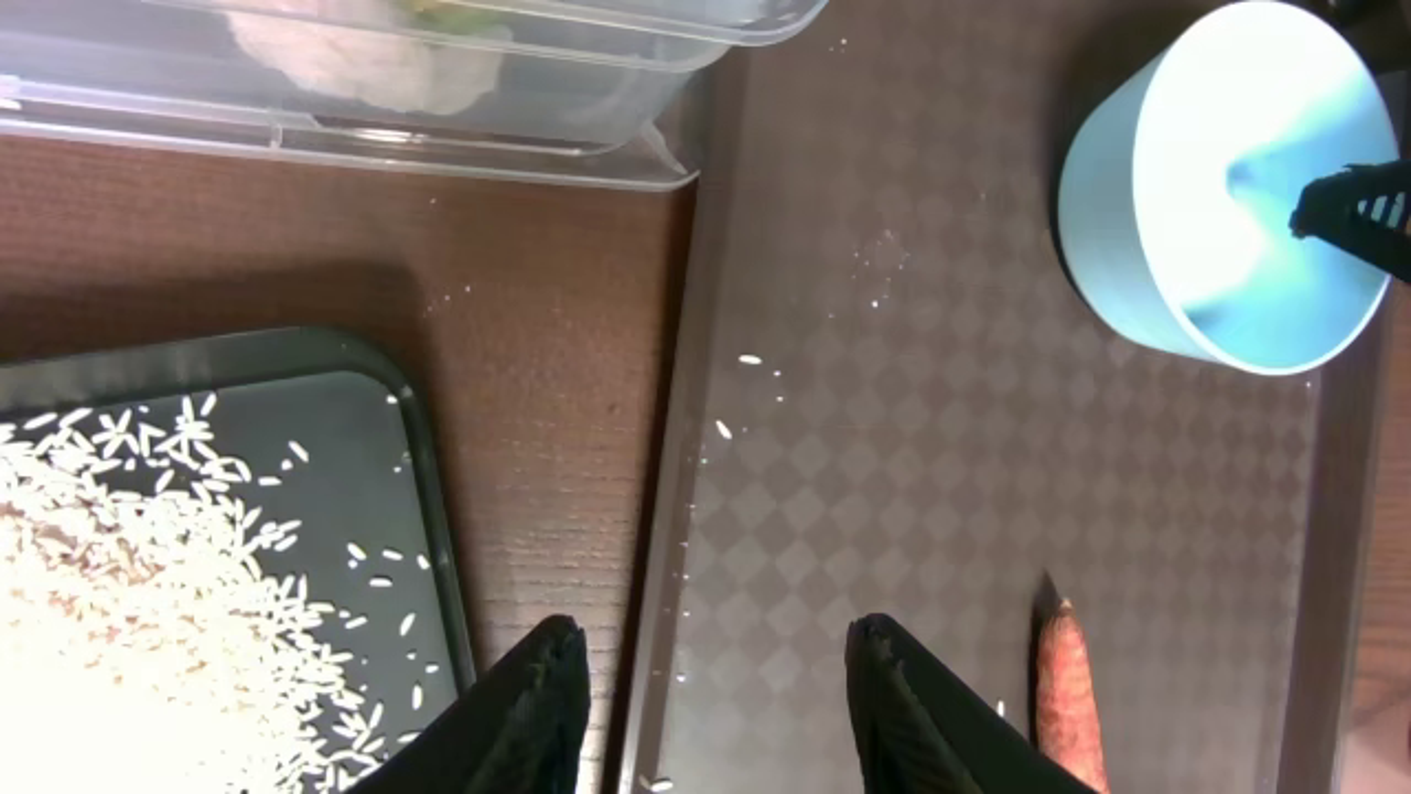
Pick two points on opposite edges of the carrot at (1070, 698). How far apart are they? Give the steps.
Physical span ≈ 2.0 cm
Edge pixels: (1036, 703), (1093, 695)
Apparent span = √((1093 - 1036)² + (703 - 695)²) = 58 px
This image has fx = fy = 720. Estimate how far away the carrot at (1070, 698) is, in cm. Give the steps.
Depth = focal length × physical span / apparent span = 720 × 2.0 / 58 = 24.8 cm
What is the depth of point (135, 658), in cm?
18.1
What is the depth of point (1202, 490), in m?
0.287
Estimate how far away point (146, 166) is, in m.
0.183
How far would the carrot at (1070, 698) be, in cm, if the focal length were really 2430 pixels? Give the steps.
Depth = focal length × physical span / apparent span = 2430 × 2.0 / 58 = 83.8 cm
